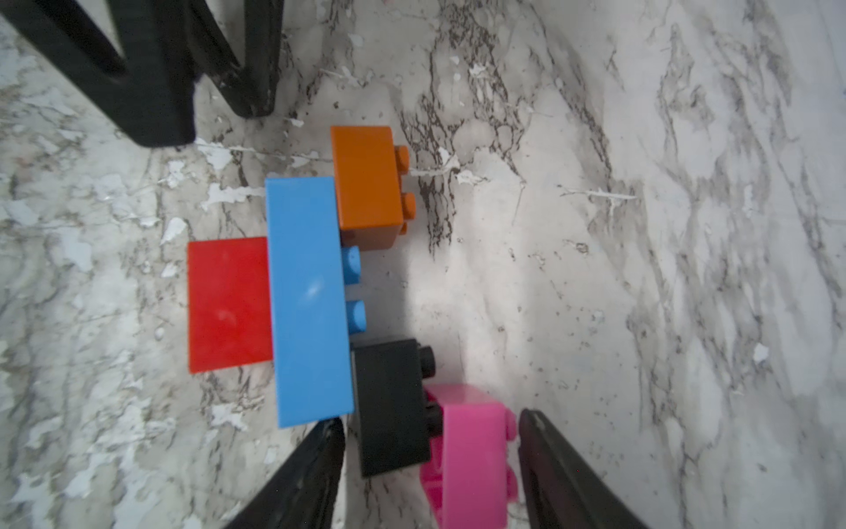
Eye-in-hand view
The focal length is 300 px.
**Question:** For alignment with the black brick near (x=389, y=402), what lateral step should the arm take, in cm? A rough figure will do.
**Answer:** 1 centimeter left

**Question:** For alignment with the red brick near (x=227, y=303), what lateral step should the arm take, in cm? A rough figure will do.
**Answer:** 5 centimeters left

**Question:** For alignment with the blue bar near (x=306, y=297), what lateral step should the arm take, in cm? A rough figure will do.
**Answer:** 3 centimeters left

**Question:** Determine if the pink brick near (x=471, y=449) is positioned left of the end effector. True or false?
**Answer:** false

